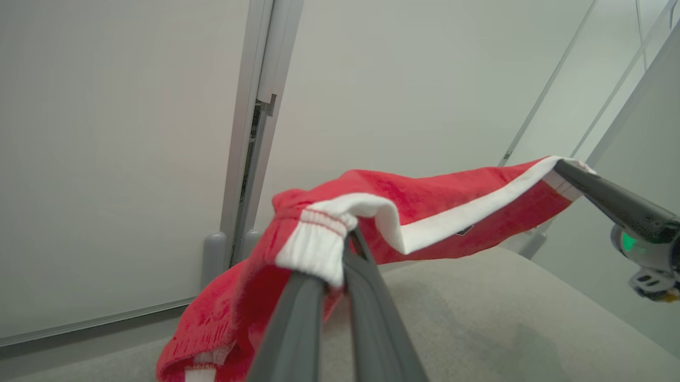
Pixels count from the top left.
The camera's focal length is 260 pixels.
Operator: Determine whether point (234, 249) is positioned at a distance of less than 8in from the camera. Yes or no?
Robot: no
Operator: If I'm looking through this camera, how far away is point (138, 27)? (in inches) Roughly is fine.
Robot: Point (138, 27) has a depth from the camera of 11in.
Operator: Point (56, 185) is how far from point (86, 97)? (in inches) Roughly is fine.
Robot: Point (86, 97) and point (56, 185) are 5in apart.
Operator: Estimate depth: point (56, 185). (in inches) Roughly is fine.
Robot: In this image, the depth of point (56, 185) is roughly 12in.
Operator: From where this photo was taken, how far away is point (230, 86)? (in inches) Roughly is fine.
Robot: As far as I can tell, point (230, 86) is 15in from the camera.
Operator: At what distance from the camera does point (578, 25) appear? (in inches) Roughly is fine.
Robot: The distance between the lens and point (578, 25) is 33in.
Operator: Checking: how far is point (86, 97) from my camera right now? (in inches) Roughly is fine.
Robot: The distance from the camera to point (86, 97) is 11in.
